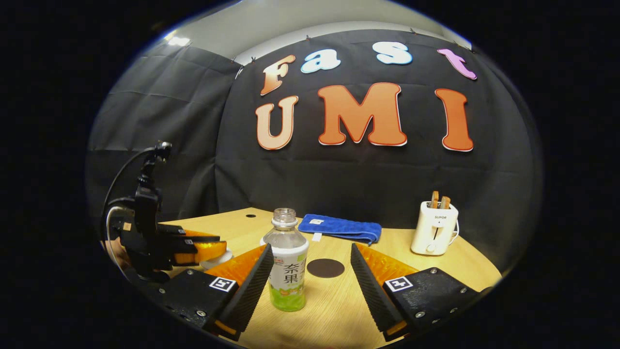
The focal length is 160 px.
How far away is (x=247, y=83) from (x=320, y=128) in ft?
2.88

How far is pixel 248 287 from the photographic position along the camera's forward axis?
70mm

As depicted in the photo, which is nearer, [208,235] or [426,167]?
[208,235]

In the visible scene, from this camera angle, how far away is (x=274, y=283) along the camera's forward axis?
0.17 meters

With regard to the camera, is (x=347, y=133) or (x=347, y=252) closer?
(x=347, y=252)

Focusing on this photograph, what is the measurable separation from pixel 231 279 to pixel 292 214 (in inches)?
4.55

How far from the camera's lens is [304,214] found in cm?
73.5

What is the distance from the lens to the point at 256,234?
530mm

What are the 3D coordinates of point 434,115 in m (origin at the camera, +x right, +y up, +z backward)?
(0.489, 0.286, -0.425)

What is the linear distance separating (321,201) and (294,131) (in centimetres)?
40.1

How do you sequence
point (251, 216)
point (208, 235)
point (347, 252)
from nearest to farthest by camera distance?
point (208, 235) < point (347, 252) < point (251, 216)

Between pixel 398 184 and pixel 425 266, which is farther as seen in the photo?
pixel 398 184

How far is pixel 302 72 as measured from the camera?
2.345ft

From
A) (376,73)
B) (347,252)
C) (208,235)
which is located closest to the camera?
(208,235)

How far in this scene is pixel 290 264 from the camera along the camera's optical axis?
0.16 metres

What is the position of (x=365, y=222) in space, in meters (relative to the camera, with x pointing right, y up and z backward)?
(0.229, -0.210, -0.610)

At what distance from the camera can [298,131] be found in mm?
719

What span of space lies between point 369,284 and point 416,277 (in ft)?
0.11

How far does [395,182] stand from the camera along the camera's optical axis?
542 millimetres

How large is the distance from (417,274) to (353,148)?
0.59m

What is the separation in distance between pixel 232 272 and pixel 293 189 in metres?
0.67

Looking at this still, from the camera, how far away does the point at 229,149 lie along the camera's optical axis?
958 mm

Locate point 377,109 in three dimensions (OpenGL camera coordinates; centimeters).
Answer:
(27.0, 31.9, -53.8)
